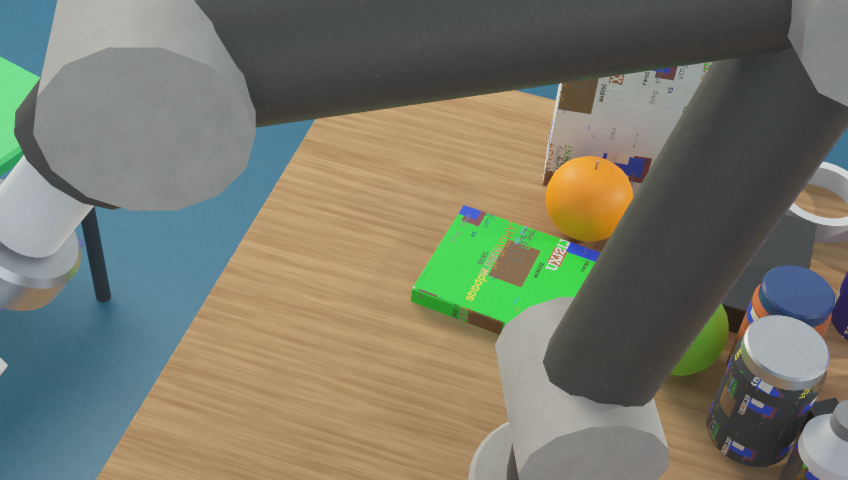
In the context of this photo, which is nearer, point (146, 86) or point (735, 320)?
point (146, 86)

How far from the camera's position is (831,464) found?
85.4 cm

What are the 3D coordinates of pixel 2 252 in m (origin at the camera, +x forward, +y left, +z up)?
(0.631, 0.229, -0.007)

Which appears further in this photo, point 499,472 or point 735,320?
point 735,320

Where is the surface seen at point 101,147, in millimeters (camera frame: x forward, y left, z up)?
(553, 153, 44)

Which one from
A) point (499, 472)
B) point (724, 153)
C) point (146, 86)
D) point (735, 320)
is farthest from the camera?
point (735, 320)

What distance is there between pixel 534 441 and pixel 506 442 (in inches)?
6.08

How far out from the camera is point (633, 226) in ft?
2.255

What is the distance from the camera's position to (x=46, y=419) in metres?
1.990

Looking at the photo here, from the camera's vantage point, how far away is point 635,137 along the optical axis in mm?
1113

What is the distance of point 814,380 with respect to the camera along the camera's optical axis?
2.869 feet

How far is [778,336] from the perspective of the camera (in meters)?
0.896

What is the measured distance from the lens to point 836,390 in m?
1.014

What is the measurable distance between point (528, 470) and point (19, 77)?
55.80 inches

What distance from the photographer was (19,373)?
2054mm

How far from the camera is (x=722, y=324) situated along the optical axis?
97.5 centimetres

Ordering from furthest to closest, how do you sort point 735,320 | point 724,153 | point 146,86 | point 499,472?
point 735,320, point 499,472, point 724,153, point 146,86

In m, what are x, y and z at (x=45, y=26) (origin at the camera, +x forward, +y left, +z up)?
(2.772, 0.902, 0.509)

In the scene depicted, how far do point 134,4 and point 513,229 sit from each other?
61.5 cm

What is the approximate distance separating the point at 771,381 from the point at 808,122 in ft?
1.098

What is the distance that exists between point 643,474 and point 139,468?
0.392 meters

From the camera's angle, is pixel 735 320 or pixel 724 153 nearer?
pixel 724 153

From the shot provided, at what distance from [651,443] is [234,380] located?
37.7 centimetres
